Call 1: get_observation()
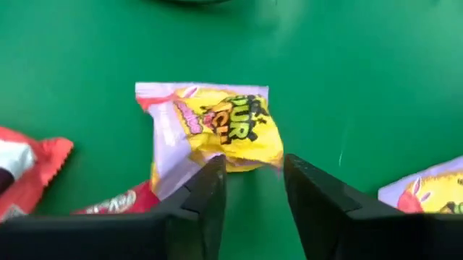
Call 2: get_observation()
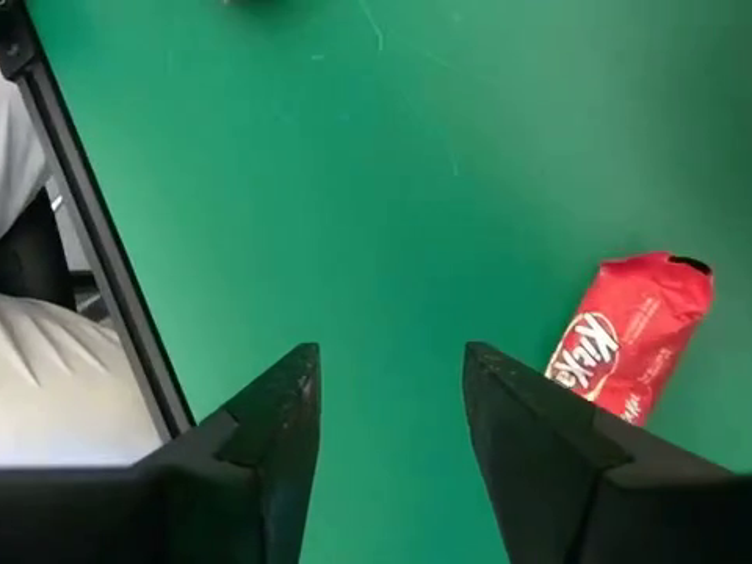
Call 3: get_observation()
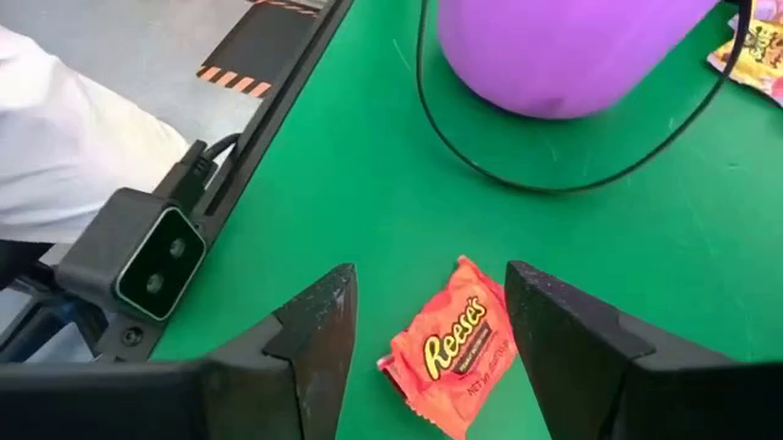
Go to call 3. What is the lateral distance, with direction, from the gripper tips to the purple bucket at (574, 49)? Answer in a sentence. The lateral offset of the purple bucket at (574, 49) from the gripper fingertips is 9 cm right.
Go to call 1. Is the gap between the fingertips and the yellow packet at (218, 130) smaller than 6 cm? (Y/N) Y
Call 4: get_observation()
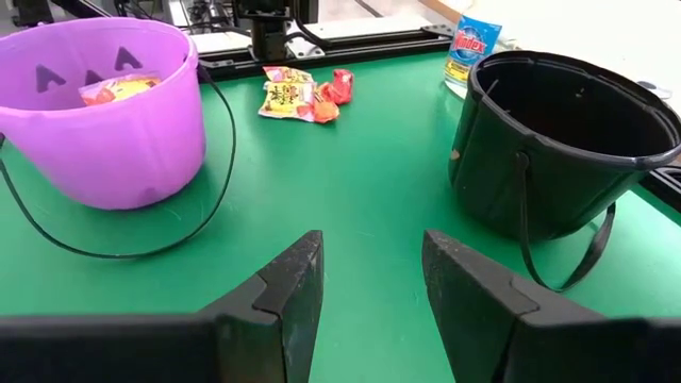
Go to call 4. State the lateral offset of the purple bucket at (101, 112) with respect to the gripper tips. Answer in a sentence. With respect to the gripper tips, the lateral displacement of the purple bucket at (101, 112) is 18 cm left.
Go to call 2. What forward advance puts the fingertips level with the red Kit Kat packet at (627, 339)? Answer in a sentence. The remaining forward travel before the fingers are even with the red Kit Kat packet at (627, 339) is 4 cm.
